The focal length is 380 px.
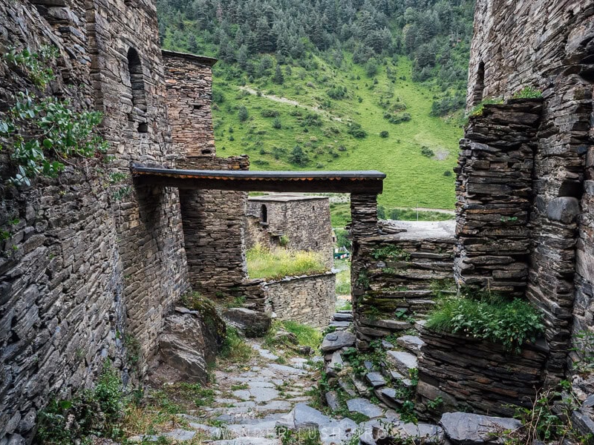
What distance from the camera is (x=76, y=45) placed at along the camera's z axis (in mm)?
4994

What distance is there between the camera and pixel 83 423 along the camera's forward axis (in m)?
3.65

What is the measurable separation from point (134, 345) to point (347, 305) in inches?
634

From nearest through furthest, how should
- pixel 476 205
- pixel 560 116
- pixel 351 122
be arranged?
1. pixel 560 116
2. pixel 476 205
3. pixel 351 122

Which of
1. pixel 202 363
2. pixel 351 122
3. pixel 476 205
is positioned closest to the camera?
pixel 476 205

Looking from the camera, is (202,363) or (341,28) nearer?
(202,363)

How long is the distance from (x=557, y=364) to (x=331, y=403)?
327 cm

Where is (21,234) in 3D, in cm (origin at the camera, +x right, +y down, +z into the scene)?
(-217, 10, 304)

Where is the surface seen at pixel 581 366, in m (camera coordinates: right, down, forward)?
(2.75, 1.39, 3.68)

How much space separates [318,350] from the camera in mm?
11291

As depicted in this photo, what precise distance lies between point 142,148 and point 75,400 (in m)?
4.65

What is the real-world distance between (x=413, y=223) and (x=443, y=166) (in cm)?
3270

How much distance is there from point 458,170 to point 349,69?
192 feet

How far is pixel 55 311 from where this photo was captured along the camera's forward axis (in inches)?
142

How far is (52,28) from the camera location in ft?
15.0

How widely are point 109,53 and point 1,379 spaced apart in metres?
5.01

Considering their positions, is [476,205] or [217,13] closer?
[476,205]

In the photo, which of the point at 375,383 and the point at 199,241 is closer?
the point at 375,383

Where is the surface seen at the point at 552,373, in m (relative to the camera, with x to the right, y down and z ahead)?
(2.79, 1.65, 4.16)

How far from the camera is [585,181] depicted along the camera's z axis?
384 centimetres

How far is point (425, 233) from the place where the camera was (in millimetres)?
7861

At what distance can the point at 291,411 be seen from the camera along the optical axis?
6.46 metres

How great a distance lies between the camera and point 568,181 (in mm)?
3912
